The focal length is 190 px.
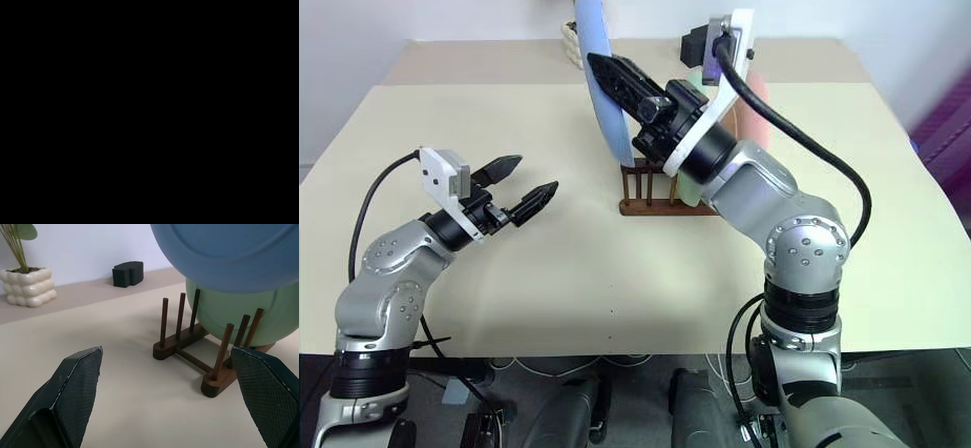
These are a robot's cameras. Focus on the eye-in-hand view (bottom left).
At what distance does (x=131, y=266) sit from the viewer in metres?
0.594

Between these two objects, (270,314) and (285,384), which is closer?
(285,384)

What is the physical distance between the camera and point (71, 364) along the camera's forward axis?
0.072 meters

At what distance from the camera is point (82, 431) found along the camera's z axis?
73 mm

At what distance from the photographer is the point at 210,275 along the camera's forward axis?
0.568 ft

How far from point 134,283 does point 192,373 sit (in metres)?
0.425

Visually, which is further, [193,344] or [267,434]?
[193,344]

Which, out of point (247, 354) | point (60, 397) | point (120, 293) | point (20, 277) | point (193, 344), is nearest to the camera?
point (60, 397)

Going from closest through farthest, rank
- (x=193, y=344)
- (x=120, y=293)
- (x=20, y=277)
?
(x=193, y=344) < (x=20, y=277) < (x=120, y=293)

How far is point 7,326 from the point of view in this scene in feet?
1.163

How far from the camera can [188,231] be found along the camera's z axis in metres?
0.163

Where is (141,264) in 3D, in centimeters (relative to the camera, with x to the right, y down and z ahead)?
(-2.5, -25.1, 63.1)

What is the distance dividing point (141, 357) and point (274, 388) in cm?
22.4

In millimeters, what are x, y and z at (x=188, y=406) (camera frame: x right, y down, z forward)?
(44, 78, 208)

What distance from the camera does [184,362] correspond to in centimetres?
27.7

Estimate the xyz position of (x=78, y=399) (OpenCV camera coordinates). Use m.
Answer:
(-0.027, 0.024, 0.071)

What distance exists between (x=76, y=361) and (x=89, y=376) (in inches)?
0.50

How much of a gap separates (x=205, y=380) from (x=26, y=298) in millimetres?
433

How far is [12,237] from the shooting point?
40.2 cm

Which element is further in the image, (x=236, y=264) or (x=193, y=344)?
(x=193, y=344)

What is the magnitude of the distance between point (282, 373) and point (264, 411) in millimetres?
18

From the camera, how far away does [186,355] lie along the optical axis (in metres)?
0.274

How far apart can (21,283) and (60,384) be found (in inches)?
17.76
